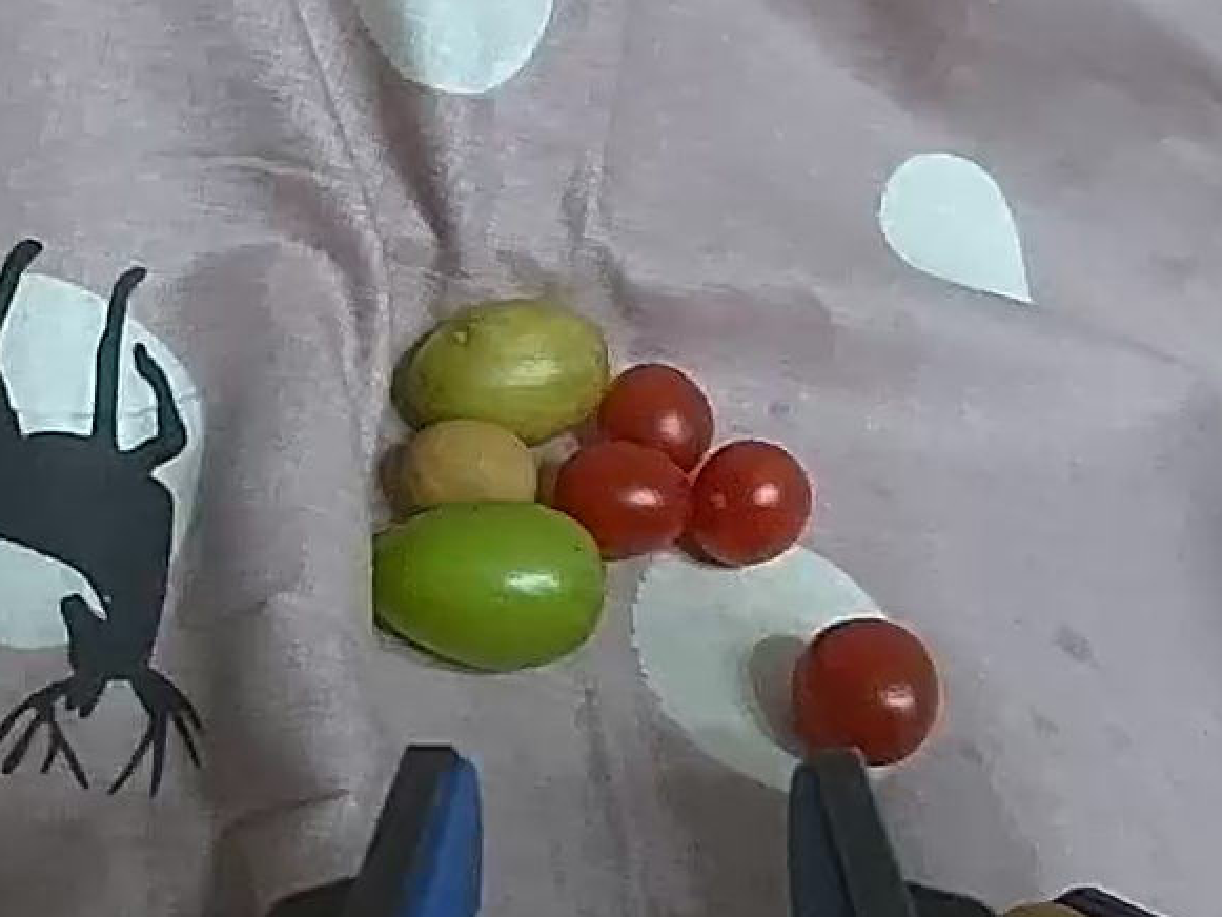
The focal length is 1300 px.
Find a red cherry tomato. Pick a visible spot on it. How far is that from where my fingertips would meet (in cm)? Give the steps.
Where the fingertips would meet: at (652, 804), depth ≈ 13.1 cm
Red cherry tomato: at (867, 688), depth ≈ 25.7 cm
Forward = object depth - fingertip depth = 25.7 - 13.1 = 12.6 cm
Right of the fingertips ≈ 4.3 cm
Down from the fingertips ≈ 1.0 cm
Straight-line distance = sqrt(forward^2 + right^2 + down^2) = sqrt(12.6^2 + 4.3^2 + 1.0^2) = 13.4 cm
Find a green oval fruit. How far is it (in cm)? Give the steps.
Position in the image: (482, 583)
Edge pixels: (489, 503), (489, 669)
Apparent size = 669 - 503 = 166 px
Actual size ≈ 3.1 cm
Distance from the camera = focal length * actual size / apparent size = 1300 * 3.1 / 166 = 24.3 cm
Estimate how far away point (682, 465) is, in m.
0.296
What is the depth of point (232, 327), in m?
0.244
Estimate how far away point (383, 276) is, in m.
0.265
